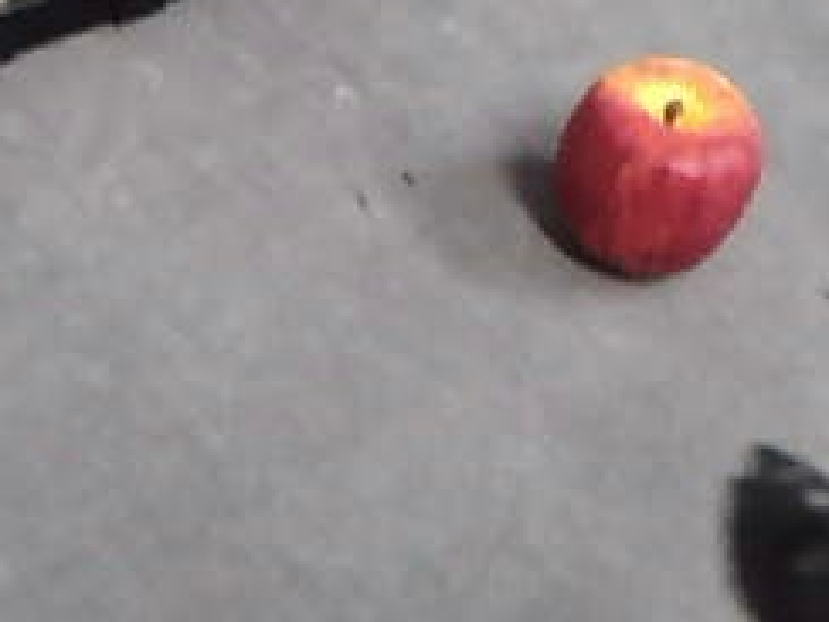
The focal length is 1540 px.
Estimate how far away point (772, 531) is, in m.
0.126
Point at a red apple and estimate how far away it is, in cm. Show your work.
Position in the image: (657, 154)
Endpoints: (607, 262), (705, 67)
Span in pixels = √((705 − 607)² + (262 − 67)²) = 218 px
True span ≈ 7.8 cm
Distance = focal length × true span ÷ span in pixels = 1540 × 7.8 ÷ 218 = 55.1 cm
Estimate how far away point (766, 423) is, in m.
0.529
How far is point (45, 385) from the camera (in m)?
0.463
